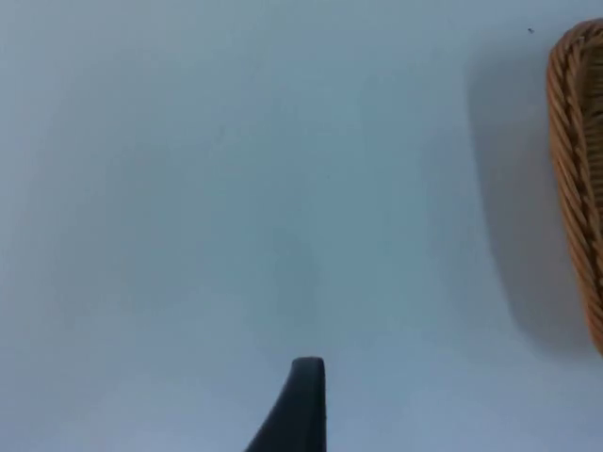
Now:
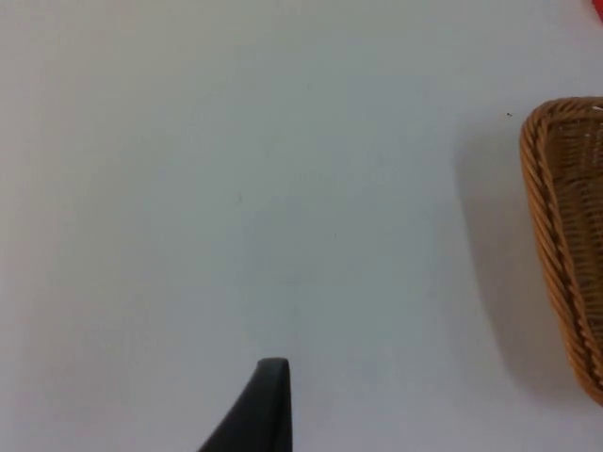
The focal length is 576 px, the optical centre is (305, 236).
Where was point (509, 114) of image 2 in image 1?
[530, 30]
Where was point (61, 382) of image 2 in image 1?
[38, 341]
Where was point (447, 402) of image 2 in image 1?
[450, 358]
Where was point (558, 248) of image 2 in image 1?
[583, 198]
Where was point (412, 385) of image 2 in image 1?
[414, 340]
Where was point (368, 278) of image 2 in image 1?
[369, 224]
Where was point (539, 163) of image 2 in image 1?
[568, 99]
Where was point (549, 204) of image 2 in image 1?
[577, 148]
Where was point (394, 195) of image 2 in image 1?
[398, 129]
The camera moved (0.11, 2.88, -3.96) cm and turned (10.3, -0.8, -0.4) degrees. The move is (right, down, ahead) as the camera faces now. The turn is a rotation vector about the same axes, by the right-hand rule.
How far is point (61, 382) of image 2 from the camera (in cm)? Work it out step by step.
Match in image 1: (38, 341)
Lens distortion: small
Corrected for the turn = (38, 341) rotated by (-10.3, 0.8, 0.4) degrees = (33, 450)
Disparity in y = 450 − 382 = 68 px
Pixels from centre = 450 − 236 = 214 px
Depth = (focal length × move down − pixels from centre × move ahead) ÷ disparity = (576 × 2.88 − 214 × (-3.96)) ÷ 68 = (1658.88 − (-847.44)) ÷ 68 = 2506.32 ÷ 68 = 36.9 cm
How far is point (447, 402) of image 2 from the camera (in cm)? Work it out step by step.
Match in image 1: (450, 358)
Lens distortion: small
Corrected for the turn = (450, 358) rotated by (-10.3, 0.8, 0.4) degrees = (466, 474)
Disparity in y = 474 − 402 = 72 px
Pixels from centre = 474 − 236 = 238 px
Depth = (focal length × move down − pixels from centre × move ahead) ÷ disparity = (576 × 2.88 − 238 × (-3.96)) ÷ 72 = (1658.88 − (-942.48)) ÷ 72 = 2601.36 ÷ 72 = 36.1 cm
